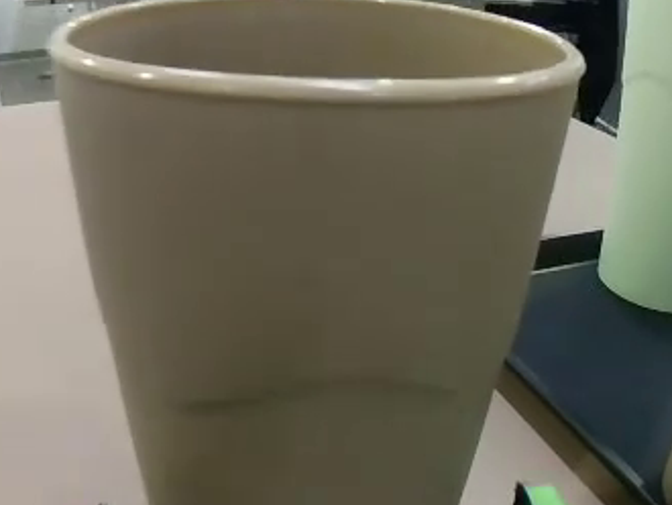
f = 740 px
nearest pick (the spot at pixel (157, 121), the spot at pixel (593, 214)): the spot at pixel (157, 121)
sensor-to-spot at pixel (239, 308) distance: 9.7 centimeters
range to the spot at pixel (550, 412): 26.0 centimeters
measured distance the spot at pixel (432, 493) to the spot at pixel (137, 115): 8.4 centimeters
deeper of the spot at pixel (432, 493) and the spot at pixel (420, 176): the spot at pixel (432, 493)
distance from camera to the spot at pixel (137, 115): 8.6 centimeters
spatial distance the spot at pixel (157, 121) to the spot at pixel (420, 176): 3.2 centimeters
